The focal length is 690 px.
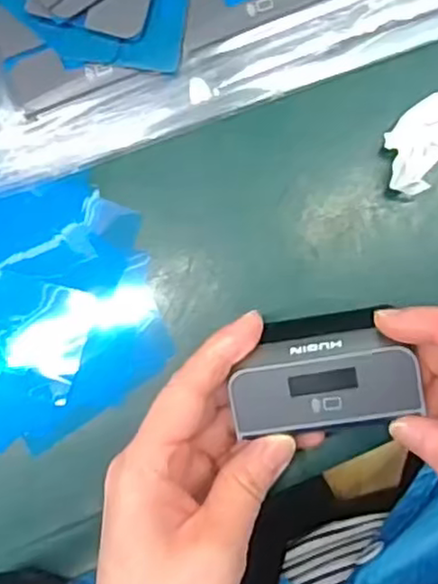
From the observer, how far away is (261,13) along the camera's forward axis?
0.975 ft

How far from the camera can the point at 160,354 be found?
1.033ft

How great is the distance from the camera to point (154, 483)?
0.254m

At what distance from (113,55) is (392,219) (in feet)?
0.468

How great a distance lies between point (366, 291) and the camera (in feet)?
1.015

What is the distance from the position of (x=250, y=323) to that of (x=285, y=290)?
0.142 ft

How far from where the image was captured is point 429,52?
0.309 metres

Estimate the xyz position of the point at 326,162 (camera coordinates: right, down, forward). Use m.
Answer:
(0.049, -0.059, 0.311)

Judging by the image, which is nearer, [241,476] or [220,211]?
[241,476]

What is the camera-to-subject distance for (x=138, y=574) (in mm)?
249

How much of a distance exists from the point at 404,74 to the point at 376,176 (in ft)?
0.162

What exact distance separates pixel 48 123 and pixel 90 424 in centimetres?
13.4

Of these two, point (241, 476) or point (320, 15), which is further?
point (320, 15)

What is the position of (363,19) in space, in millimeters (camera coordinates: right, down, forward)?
(64, -121, 299)

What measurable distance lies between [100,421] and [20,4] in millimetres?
184

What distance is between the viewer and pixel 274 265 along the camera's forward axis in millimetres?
313

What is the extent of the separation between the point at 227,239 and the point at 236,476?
10.6 cm

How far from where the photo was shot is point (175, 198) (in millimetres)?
315

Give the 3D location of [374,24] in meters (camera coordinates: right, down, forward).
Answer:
(0.069, -0.119, 0.300)

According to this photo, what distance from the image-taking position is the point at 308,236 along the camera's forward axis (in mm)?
312
